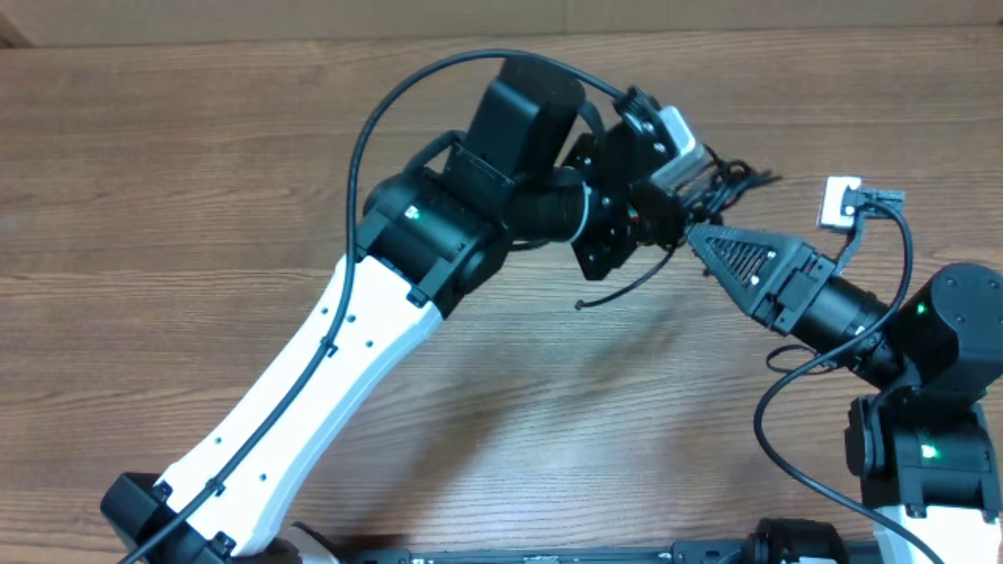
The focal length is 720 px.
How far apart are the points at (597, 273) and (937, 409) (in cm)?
25.6
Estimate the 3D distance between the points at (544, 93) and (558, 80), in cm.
2.8
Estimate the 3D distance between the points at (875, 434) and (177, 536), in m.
0.46
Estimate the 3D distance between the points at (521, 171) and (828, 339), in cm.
26.6
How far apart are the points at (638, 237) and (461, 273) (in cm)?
14.6
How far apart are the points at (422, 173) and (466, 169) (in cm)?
3.1
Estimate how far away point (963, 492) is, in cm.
46.5
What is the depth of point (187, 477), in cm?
39.5
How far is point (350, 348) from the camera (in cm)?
41.0
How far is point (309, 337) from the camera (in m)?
0.41
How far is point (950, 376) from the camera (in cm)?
45.0
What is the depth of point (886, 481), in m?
0.48
